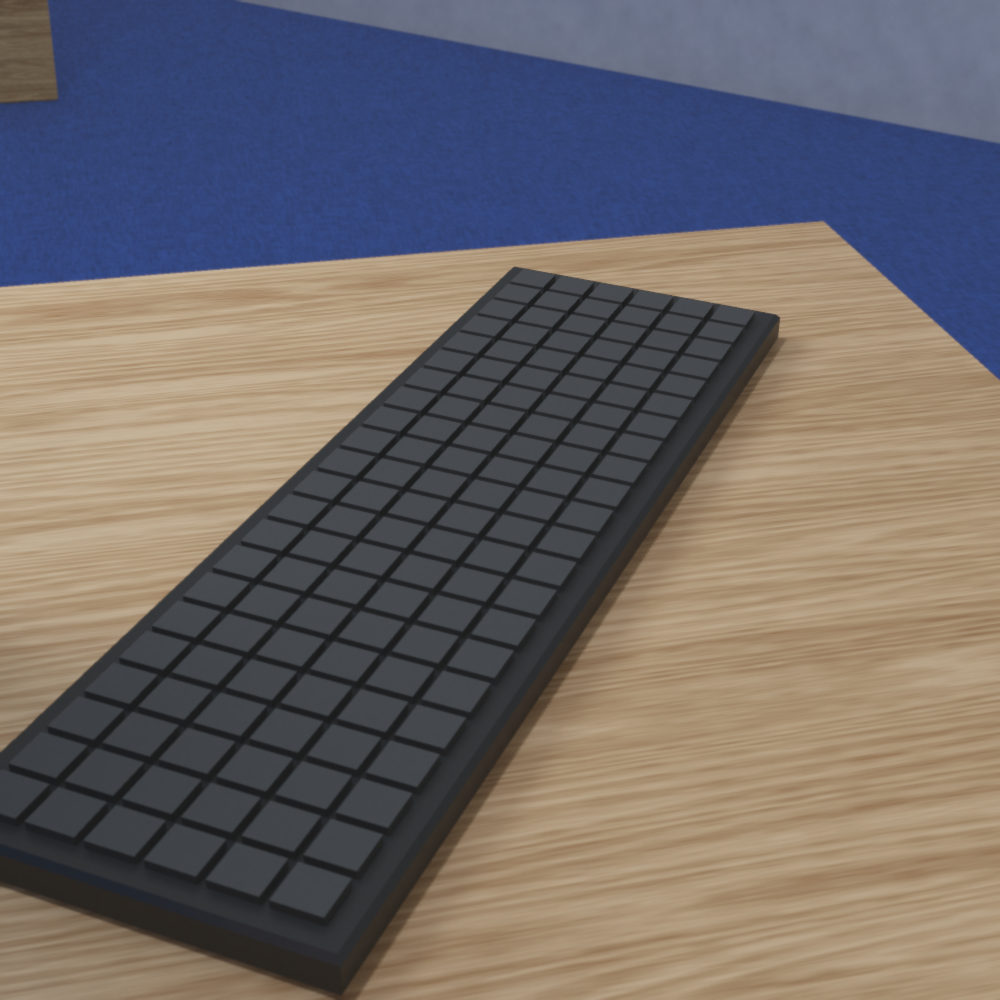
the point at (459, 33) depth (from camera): 371.0cm
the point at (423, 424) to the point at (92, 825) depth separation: 20.1cm
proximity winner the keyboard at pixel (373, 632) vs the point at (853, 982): the point at (853, 982)
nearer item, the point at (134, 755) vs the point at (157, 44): the point at (134, 755)
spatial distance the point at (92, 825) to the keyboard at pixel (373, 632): 11.7cm
